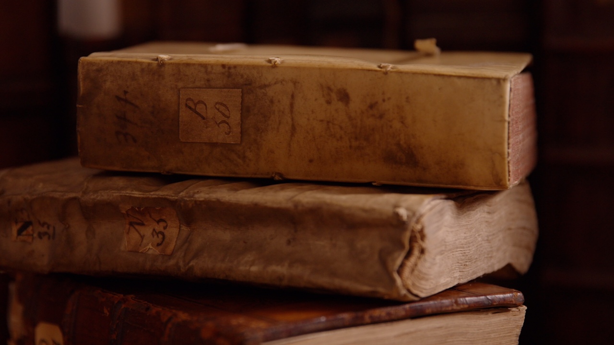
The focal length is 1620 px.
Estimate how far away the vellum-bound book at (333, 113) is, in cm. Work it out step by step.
Opposite edges: (76, 113), (535, 113)
True size ≈ 21.3 cm
Apparent size = 535 - 76 = 459 px
Distance from the camera = focal length · true size / apparent size = 1620 · 21.3 / 459 = 75.2 cm
